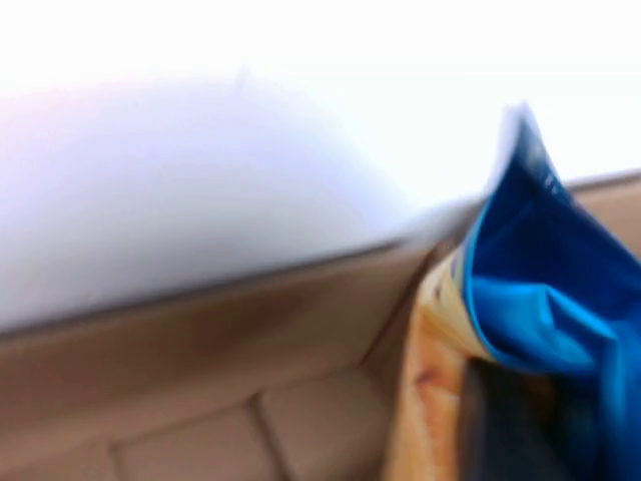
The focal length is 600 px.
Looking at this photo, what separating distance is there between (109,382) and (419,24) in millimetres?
233

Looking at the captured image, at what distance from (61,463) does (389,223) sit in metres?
0.245

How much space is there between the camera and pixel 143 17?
0.655 feet

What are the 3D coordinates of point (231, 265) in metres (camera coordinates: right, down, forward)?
(-0.048, 0.012, 0.319)

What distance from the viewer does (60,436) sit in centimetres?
34.4

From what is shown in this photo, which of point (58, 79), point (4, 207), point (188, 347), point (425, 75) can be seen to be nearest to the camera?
point (58, 79)

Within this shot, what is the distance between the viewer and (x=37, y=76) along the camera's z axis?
196 millimetres

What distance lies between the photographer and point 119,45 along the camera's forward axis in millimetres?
202

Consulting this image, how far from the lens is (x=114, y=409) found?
0.345 meters

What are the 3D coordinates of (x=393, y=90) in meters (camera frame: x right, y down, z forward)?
(0.033, -0.071, 0.280)

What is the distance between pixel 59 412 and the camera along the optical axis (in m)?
0.320

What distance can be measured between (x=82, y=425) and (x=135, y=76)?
222mm

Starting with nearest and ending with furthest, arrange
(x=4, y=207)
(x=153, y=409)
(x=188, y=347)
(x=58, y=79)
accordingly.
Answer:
1. (x=58, y=79)
2. (x=4, y=207)
3. (x=188, y=347)
4. (x=153, y=409)

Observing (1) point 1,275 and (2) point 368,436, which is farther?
(2) point 368,436

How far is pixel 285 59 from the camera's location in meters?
0.238

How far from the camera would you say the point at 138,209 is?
25.9cm

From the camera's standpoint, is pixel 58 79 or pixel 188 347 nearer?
pixel 58 79

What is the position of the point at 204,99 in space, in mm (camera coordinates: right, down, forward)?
(-45, -56, 233)

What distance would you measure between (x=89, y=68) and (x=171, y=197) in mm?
73

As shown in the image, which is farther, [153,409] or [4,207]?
[153,409]

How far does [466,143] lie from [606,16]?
0.094 m

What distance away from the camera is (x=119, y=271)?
28.6 centimetres

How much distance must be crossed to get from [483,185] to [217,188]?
18.4 centimetres
